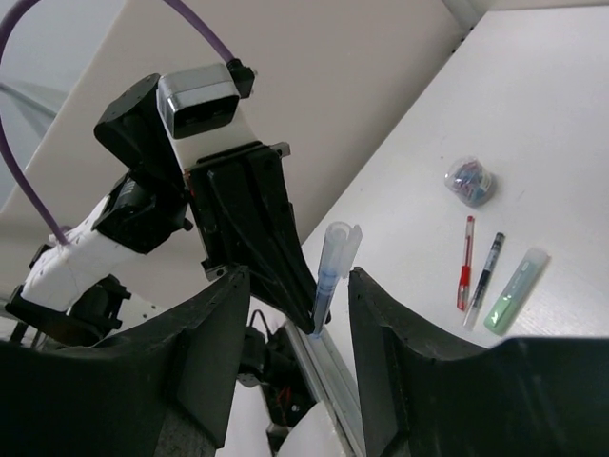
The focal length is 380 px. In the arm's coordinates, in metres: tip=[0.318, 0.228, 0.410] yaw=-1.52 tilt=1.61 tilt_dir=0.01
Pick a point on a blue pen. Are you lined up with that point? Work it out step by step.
Blue pen: at (330, 271)
Spot straight below the gripper: (600, 449)
Gap right in the image ≈ -0.003 m
Gap up in the image ≈ 0.014 m
Image right, in the arm's axes = (cos(yaw), sin(yaw)) = (cos(-1.52), sin(-1.52)) = (0.051, -0.999)
Image up, in the arm's axes = (-sin(yaw), cos(yaw)) = (0.999, 0.051)
Move = gap right * image right + gap up * image up = -0.003 * (0.051, -0.999) + 0.014 * (0.999, 0.051) = (0.014, 0.004) m
Goal = tip + move = (0.318, 0.228) + (0.014, 0.004) = (0.332, 0.232) m
Length of the move = sqrt(0.014^2 + 0.004^2) = 0.015 m
Lined up (within 0.02 m)? 0.015 < 0.02, so yes
